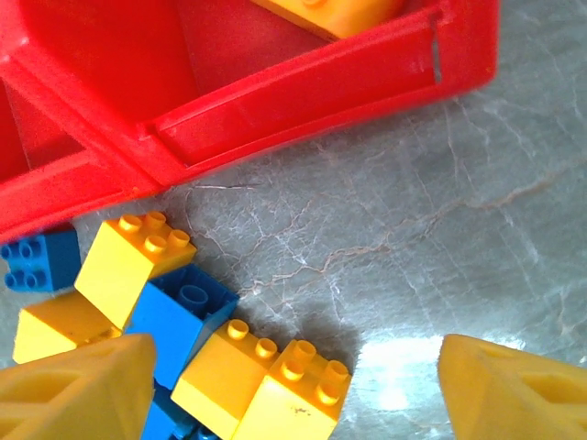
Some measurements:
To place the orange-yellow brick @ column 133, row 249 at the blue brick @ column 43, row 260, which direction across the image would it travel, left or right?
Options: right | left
left

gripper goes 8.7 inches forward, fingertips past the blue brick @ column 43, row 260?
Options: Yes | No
Yes

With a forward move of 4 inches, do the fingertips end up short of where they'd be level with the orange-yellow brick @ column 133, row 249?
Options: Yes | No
No

